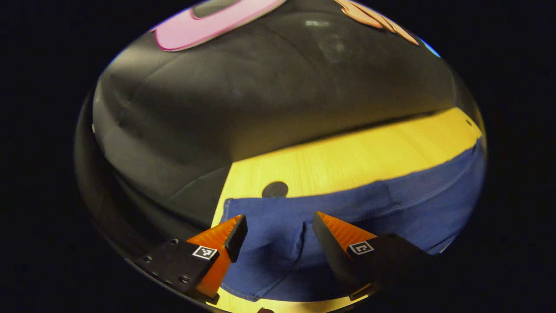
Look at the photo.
what depth is the wooden table at (347,157) at
A) 526 mm B) 274 mm C) 143 mm D) 74 mm
B)
what depth is the blue jeans at (391,200) at
A) 151 mm B) 80 mm C) 284 mm
A)
what depth is point (180,71) at
A) 177 mm B) 87 mm
A)
what depth is point (391,118) at
A) 1204 mm B) 581 mm C) 135 mm D) 280 mm
D)
what depth is point (239,106) at
A) 476 mm B) 261 mm
B)
